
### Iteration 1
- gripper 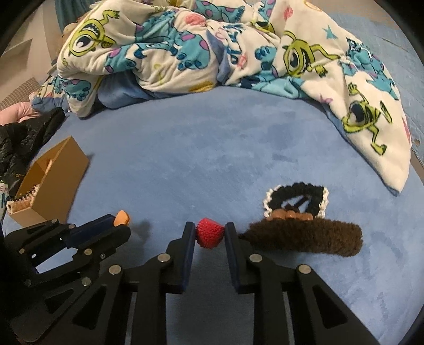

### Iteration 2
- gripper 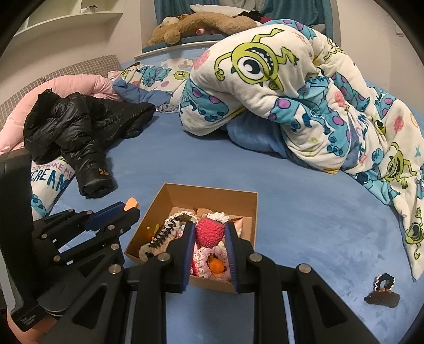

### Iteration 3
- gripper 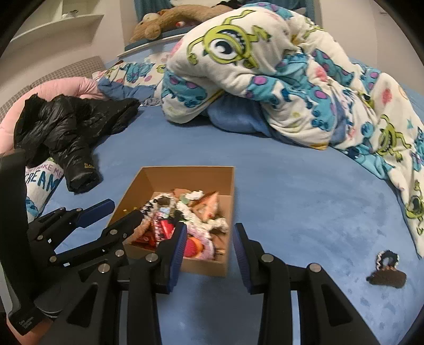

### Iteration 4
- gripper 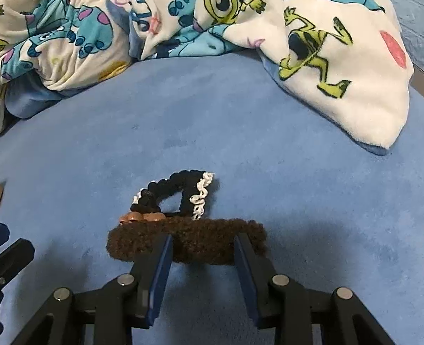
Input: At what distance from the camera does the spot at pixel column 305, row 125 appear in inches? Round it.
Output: about 8 in
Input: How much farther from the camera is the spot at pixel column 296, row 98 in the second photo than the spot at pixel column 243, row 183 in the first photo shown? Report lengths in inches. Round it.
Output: 8 in
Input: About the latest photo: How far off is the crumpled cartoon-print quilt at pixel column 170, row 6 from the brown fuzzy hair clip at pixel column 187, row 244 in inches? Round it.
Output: about 19 in
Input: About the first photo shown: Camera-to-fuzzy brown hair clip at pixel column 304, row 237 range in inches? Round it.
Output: about 4 in
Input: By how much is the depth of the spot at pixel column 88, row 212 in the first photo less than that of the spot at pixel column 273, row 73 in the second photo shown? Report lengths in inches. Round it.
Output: 5 in
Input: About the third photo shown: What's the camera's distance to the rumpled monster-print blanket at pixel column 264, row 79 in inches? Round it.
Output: about 14 in
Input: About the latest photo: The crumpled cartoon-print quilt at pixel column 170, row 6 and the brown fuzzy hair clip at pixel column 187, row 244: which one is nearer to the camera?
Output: the brown fuzzy hair clip
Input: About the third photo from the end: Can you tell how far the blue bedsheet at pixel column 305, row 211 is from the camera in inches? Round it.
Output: about 14 in
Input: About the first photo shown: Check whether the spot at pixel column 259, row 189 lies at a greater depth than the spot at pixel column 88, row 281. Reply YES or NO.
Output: YES
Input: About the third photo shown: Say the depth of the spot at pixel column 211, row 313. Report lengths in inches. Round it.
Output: about 7 in
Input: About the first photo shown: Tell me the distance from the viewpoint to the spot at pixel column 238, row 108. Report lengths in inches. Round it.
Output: about 12 in
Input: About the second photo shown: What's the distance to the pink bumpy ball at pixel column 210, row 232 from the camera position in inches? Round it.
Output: about 5 in
